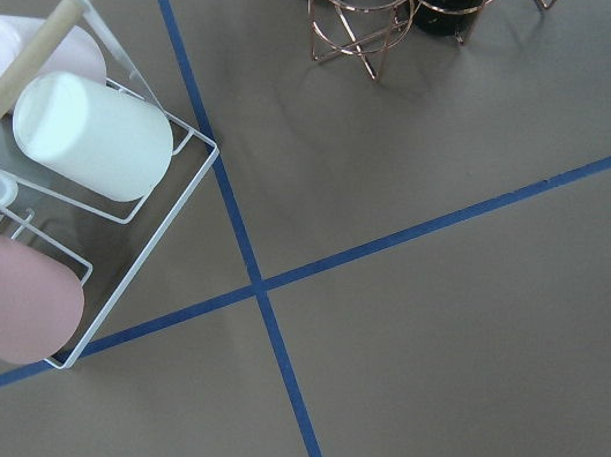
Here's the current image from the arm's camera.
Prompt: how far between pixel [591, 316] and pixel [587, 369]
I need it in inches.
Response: 1.7 inches

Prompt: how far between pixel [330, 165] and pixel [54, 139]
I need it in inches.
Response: 9.2 inches

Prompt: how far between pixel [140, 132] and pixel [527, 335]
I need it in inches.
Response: 13.4 inches

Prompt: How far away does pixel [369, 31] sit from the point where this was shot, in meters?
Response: 0.499 meters

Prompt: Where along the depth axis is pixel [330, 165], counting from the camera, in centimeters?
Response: 47.5 centimeters

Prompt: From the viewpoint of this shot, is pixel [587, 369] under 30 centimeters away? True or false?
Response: false

